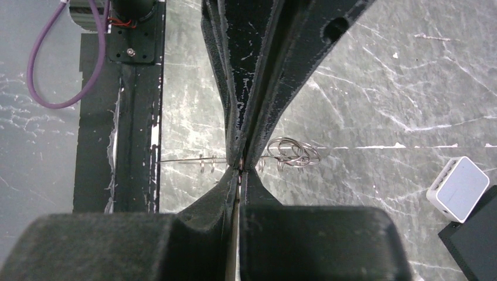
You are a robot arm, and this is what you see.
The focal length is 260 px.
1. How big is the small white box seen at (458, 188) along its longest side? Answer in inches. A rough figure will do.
close to 4 in
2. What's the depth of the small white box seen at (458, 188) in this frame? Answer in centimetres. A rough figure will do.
About 44 cm.
